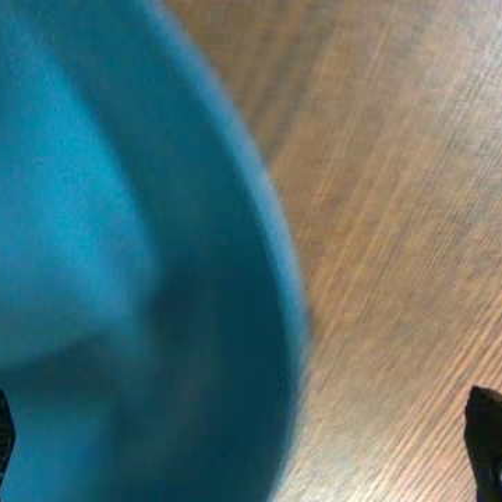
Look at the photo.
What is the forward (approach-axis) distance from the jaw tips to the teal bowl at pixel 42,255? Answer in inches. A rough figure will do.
2 in
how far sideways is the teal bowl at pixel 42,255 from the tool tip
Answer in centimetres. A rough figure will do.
Left: 6 cm
